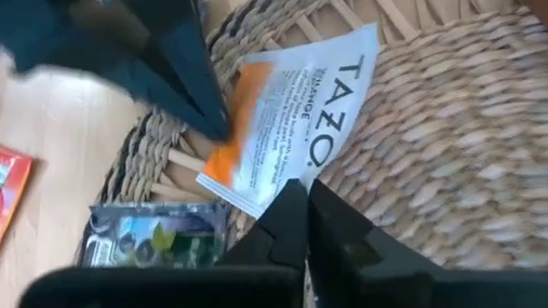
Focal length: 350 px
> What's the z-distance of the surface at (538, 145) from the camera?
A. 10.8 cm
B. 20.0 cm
A
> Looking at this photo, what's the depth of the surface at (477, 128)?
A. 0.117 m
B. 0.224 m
A
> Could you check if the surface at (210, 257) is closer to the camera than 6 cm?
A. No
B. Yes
A
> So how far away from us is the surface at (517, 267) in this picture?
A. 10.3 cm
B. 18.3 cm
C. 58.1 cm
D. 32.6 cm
A
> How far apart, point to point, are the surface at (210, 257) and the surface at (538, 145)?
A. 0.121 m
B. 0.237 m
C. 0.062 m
A
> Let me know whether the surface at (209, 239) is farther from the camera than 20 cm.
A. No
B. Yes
A
